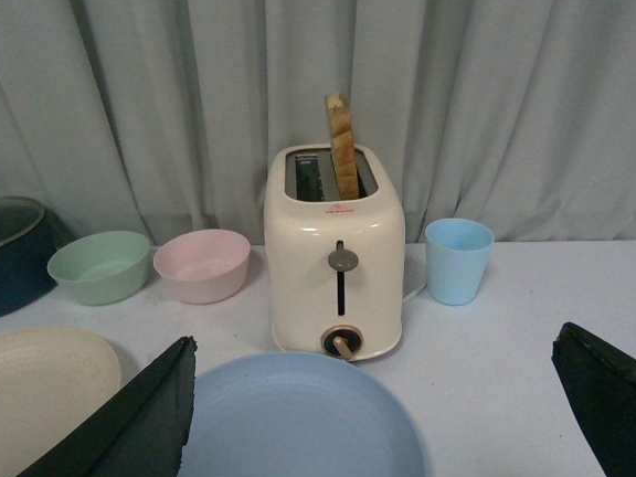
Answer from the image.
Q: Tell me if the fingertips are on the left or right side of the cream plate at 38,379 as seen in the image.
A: Right.
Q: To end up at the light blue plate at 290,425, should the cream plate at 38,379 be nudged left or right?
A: Right.
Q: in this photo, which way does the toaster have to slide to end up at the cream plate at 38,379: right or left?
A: Left.
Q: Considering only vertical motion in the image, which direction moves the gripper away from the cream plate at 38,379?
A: Up.
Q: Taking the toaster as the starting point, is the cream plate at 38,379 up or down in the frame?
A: Down.
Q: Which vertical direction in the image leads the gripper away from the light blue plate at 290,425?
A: Up.
